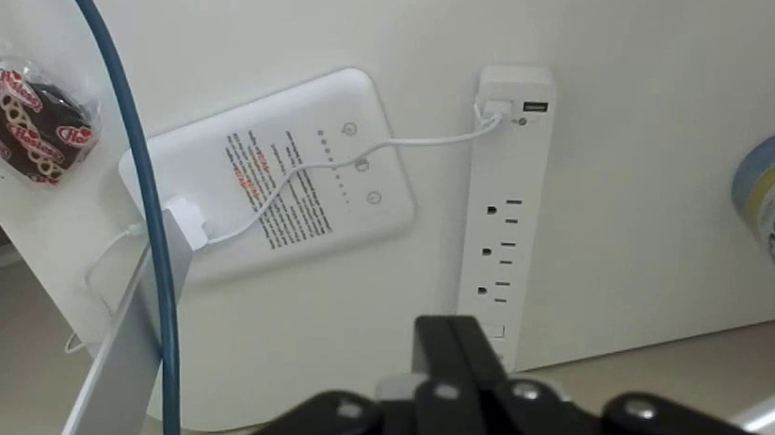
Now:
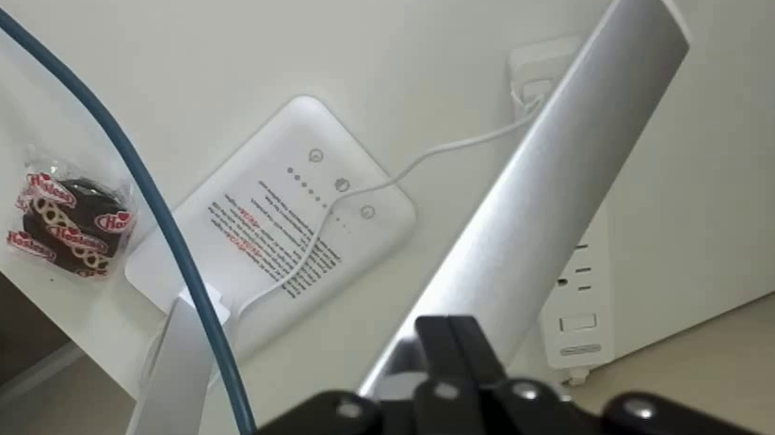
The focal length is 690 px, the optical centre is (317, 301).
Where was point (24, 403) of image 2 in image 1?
out of view
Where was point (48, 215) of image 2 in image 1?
[11, 113]
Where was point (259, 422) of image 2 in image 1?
[177, 359]
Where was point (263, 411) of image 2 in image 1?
[183, 350]
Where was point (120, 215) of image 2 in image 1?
[82, 130]
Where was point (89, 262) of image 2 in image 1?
[43, 168]
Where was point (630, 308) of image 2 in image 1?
[538, 328]
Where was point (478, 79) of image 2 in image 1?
[449, 85]
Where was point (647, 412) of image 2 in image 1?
on the gripper
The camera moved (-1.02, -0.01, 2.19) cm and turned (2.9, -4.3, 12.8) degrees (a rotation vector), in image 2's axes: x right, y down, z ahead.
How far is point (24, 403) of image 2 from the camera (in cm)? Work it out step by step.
Same point in image 1: out of view, so can't triangulate
Estimated depth ≈ 136.8 cm
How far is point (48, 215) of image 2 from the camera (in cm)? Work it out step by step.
Same point in image 1: (11, 113)
Lens distortion: small
Corrected for the turn = (11, 113) rotated by (-2.9, 4.3, -12.8) degrees = (45, 219)
Parallax in y = 219 - 215 = 4 px, too small to triangulate
Estimated depth ≈ 43.1 cm
